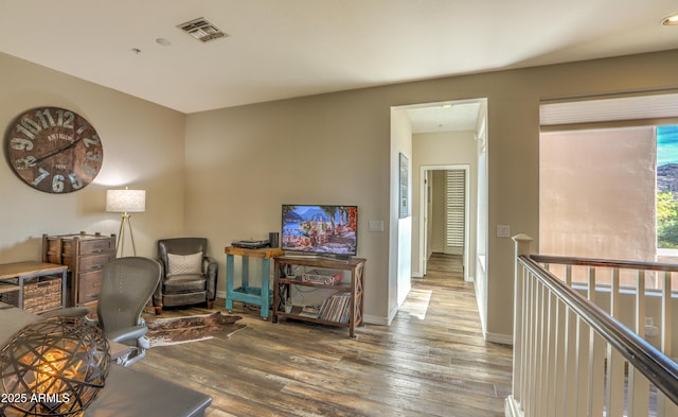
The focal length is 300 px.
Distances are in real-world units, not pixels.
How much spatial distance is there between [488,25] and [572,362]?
2.43 meters

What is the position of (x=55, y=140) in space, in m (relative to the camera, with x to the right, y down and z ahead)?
(-3.01, -0.72, 3.19)

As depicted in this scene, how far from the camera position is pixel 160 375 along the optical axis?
7.79 feet

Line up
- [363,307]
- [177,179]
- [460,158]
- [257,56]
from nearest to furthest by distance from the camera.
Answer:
[257,56] < [363,307] < [177,179] < [460,158]

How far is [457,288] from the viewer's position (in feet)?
16.6

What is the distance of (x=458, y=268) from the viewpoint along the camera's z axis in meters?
6.49

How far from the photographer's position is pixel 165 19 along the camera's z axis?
2301mm

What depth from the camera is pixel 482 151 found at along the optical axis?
392 centimetres

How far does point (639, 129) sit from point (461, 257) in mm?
5144

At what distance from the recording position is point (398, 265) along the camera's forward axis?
3865mm

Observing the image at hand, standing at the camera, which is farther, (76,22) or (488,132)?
(488,132)

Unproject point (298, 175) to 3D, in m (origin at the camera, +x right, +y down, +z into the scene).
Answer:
(-0.53, -0.43, 3.93)

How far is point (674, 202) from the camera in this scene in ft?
9.51

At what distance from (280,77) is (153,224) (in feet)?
9.02

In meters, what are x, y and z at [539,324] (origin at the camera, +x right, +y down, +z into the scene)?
(1.09, 0.62, 1.62)

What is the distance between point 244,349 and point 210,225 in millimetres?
2256

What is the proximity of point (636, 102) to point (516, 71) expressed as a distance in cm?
108

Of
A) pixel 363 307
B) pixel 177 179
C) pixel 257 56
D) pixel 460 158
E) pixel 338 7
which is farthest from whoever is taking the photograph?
pixel 460 158

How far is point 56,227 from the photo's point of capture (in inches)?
128

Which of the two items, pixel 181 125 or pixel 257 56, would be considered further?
pixel 181 125

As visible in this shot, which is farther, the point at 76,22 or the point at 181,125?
the point at 181,125

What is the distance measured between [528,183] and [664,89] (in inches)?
52.2

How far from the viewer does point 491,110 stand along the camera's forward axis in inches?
122
